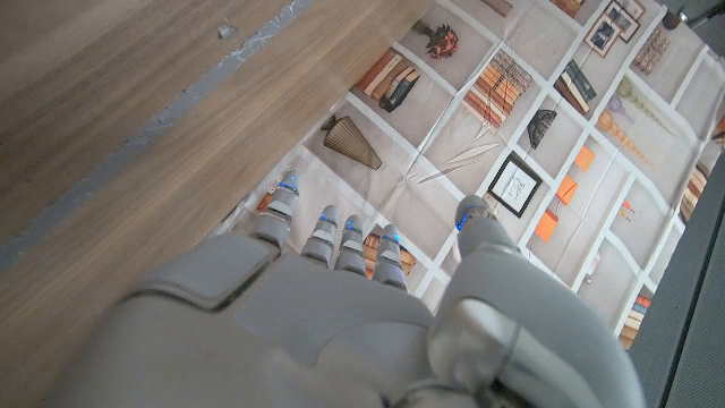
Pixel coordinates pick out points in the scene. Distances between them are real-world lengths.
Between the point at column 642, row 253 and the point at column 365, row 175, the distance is 71.4 cm.
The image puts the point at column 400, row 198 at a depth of 51.7 cm.
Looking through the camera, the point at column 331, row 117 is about 51.0 cm away.
